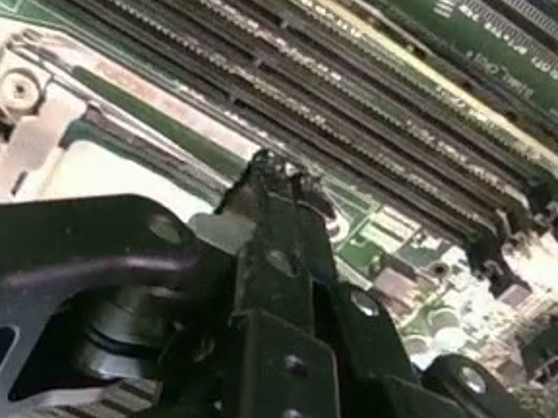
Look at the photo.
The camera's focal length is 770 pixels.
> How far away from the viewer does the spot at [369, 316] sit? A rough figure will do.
Around 12cm
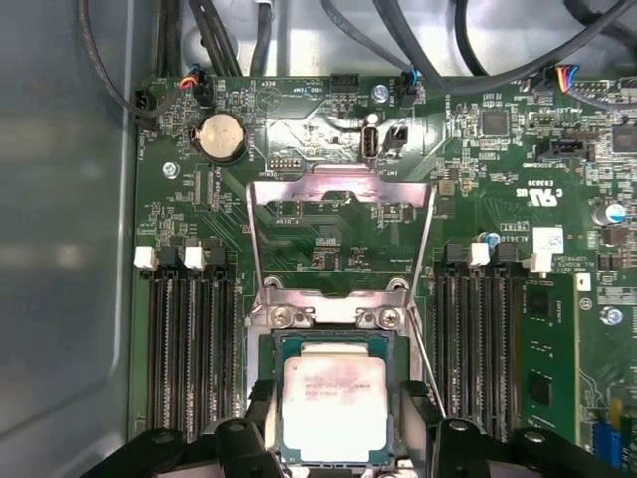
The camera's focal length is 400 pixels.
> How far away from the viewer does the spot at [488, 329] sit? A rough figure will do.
Around 17cm
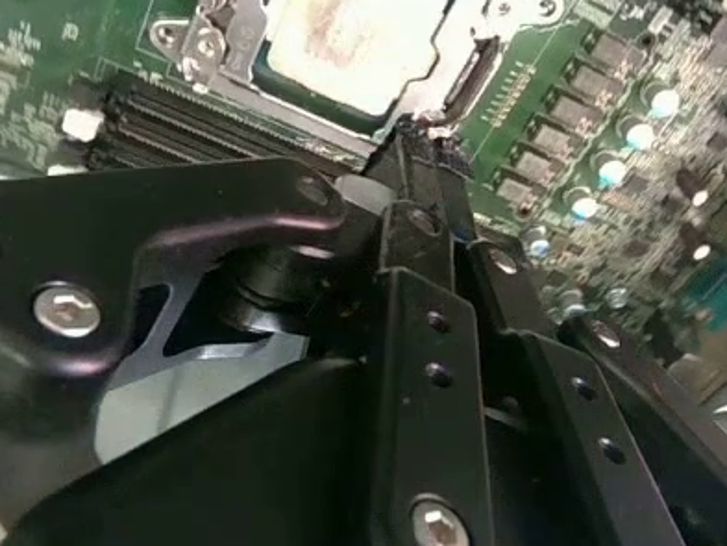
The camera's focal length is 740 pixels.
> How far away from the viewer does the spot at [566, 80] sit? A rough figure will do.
Around 21cm
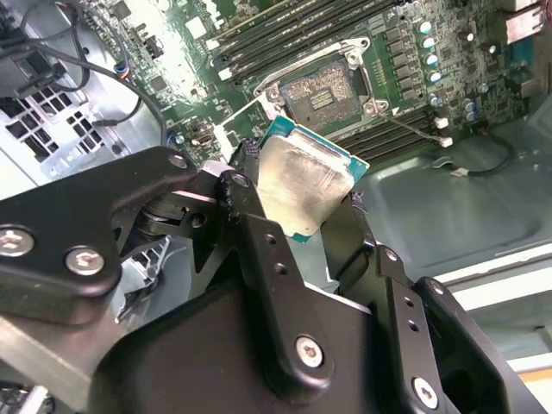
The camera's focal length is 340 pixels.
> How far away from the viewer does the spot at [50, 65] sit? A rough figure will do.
Around 24cm
